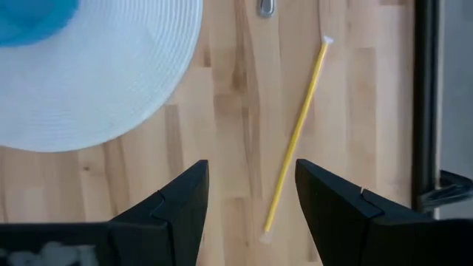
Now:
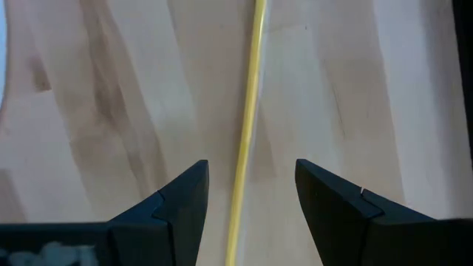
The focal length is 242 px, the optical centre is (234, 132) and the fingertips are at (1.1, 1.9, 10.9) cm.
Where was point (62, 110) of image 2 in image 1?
[214, 79]
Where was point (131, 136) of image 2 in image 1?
[247, 98]
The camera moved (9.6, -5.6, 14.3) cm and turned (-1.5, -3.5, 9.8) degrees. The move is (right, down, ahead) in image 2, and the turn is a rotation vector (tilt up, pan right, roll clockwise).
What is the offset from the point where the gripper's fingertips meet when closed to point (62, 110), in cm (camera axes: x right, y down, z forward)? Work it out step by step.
In image 1: (214, 79)
Lens distortion: small
Without the rotation = (214, 79) rotated by (1.5, 3.5, -9.8) degrees = (219, 76)
Shift in x = 219 − 62 = 157 px
Pixels from centre = 219 − 234 = -15 px
Depth = (focal length × move right − pixels from centre × move ahead) ÷ shift = (242 × 9.6 − (-15) × 14.3) ÷ 157 = (2323.2 − (-214.5)) ÷ 157 = 2537.7 ÷ 157 = 16.2 cm
Right of the camera ≈ -11.7 cm
Down from the camera ≈ -1.5 cm
Offset = (right, down, depth) − fingertips = (-11.7, -1.5, 16.2) − (1.1, 1.9, 10.9) = (-12.8, -3.4, 5.3) cm
Is that point where the fingertips would close? no
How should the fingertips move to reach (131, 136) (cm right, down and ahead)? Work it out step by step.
In image 1: (247, 98)
Lens distortion: small
Without the rotation = (247, 98) rotated by (1.5, 3.5, -9.8) degrees = (255, 88)
Shift in x = 255 − 131 = 124 px
Pixels from centre = 255 − 234 = 21 px
Depth = (focal length × move right − pixels from centre × move ahead) ÷ shift = (242 × 9.6 − 21 × 14.3) ÷ 124 = (2323.2 − 300.3) ÷ 124 = 2022.9 ÷ 124 = 16.3 cm
Right of the camera = (x − centre x) × depth ÷ focal length = (131 − 234) × 16.3 ÷ 242 = -6.9 cm
Down from the camera = (y − centre y) × depth ÷ focal length = (136 − 132) × 16.3 ÷ 242 = 0.3 cm
Offset = (right, down, depth) − fingertips = (-6.9, 0.3, 16.3) − (1.1, 1.9, 10.9) = (-8.0, -1.6, 5.4) cm
Is that point where the fingertips would close? no
